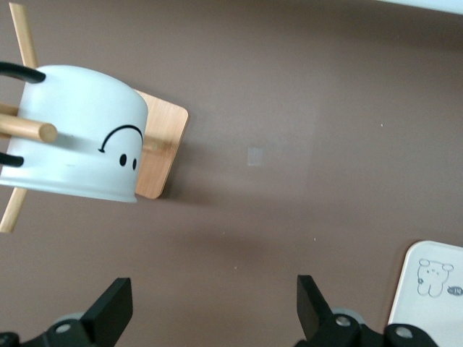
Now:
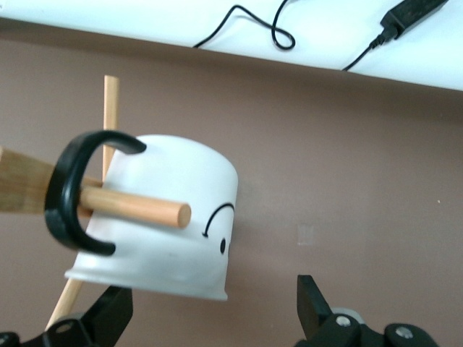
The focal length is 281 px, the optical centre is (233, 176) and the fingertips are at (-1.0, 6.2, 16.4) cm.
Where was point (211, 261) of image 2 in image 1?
[111, 172]
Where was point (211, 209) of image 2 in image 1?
[107, 129]
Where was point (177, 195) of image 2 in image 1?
[73, 118]
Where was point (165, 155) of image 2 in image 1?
[62, 84]
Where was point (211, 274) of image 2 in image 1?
[114, 181]
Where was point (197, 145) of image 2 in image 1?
[93, 75]
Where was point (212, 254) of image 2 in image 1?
[111, 166]
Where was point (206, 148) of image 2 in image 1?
[103, 77]
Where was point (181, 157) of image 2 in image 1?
[77, 86]
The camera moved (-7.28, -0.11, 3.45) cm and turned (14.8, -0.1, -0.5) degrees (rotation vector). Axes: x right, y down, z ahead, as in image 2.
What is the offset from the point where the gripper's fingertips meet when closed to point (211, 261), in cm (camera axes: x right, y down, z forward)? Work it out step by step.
Match in image 1: (111, 172)
Lens distortion: small
With the camera's turn undone = (111, 172) rotated by (-14.8, 0.1, 0.5) degrees = (108, 245)
Shift in x = 108 - 211 = -103 px
Pixels from centre = 108 - 233 = -125 px
Depth = (focal length * move right - pixels from centre * move ahead) / shift = (281 * (-7.28) - (-125) * 3.45) / (-103) = (-2045.68 - (-431.25)) / (-103) = -1614.43 / (-103) = 15.7 cm
Right of the camera = (x - centre x) * depth / focal length = (211 - 233) * 15.7 / 281 = -1.2 cm
Down from the camera = (y - centre y) * depth / focal length = (261 - 176) * 15.7 / 281 = 4.7 cm
Offset = (right, down, depth) - fingertips = (-1.2, 4.7, 15.7) - (-1.0, 6.2, 16.4) = (-0.2, -1.5, -0.7) cm
Between the fingers? maybe
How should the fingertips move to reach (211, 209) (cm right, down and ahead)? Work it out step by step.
Match in image 1: (107, 129)
Lens distortion: small
With the camera's turn undone = (107, 129) rotated by (-14.8, 0.1, 0.5) degrees = (109, 201)
Shift in x = 109 - 211 = -102 px
Pixels from centre = 109 - 233 = -124 px
Depth = (focal length * move right - pixels from centre * move ahead) / shift = (281 * (-7.28) - (-124) * 3.45) / (-102) = (-2045.68 - (-427.8)) / (-102) = -1617.88 / (-102) = 15.9 cm
Right of the camera = (x - centre x) * depth / focal length = (211 - 233) * 15.9 / 281 = -1.2 cm
Down from the camera = (y - centre y) * depth / focal length = (209 - 176) * 15.9 / 281 = 1.9 cm
Offset = (right, down, depth) - fingertips = (-1.2, 1.9, 15.9) - (-1.0, 6.2, 16.4) = (-0.2, -4.3, -0.5) cm
Between the fingers? no
